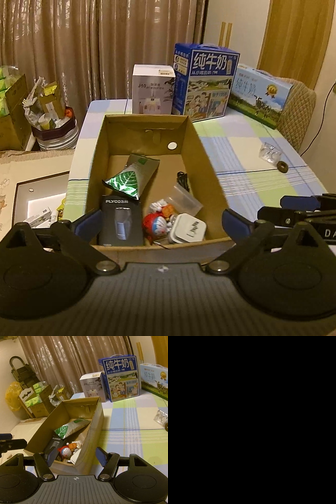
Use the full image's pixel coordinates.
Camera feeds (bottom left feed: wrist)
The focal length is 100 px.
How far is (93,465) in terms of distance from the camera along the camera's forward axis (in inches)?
12.62

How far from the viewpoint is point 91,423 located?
11.98 inches

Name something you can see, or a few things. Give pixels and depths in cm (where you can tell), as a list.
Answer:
- crumpled clear plastic wrapper [162,418]
- table [134,439]: 35.6 cm

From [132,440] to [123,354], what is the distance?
136.5 centimetres

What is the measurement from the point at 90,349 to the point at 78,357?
225mm

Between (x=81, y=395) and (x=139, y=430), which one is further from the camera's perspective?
(x=81, y=395)

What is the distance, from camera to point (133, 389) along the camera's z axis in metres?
0.559

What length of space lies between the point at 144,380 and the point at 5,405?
1.870 meters

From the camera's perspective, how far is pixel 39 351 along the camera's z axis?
133.4cm

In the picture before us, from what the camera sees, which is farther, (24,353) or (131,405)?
(24,353)

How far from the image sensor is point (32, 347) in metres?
1.290

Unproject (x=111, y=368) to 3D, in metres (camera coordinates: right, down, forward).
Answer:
(0.162, -0.294, 0.475)

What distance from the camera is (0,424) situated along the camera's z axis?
3.679 ft

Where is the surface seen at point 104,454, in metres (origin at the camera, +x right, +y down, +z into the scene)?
(0.022, 0.036, 0.095)

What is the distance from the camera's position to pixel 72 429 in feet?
1.420

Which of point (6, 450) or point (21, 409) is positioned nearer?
point (6, 450)

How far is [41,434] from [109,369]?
48.7 centimetres

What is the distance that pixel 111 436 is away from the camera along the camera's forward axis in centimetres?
40.5
